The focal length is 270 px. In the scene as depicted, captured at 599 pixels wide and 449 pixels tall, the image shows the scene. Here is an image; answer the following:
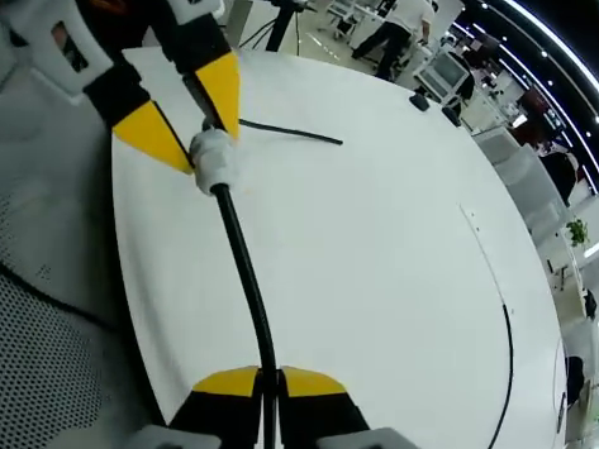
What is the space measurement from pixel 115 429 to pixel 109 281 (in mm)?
118

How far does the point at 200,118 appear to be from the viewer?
0.978 feet

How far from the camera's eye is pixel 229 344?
18.5cm

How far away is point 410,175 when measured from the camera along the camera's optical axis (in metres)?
0.440

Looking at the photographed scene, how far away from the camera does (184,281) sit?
19.5cm

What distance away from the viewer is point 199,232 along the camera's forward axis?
22.3 centimetres

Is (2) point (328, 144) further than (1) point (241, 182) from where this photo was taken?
Yes

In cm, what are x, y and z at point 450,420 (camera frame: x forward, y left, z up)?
(22.6, -19.8, -23.4)

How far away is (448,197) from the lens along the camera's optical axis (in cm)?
47.3

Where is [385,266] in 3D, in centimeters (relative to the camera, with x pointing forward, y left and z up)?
(29.7, -10.1, -4.7)

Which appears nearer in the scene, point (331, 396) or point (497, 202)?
point (331, 396)

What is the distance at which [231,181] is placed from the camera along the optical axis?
110 millimetres

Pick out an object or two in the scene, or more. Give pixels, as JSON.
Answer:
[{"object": "black cable", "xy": [246, 278]}]

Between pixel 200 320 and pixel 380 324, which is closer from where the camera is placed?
pixel 200 320

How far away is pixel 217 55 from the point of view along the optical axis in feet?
0.305

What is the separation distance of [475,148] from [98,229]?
3.696ft

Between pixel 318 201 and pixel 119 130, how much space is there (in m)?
0.237

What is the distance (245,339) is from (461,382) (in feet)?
0.970
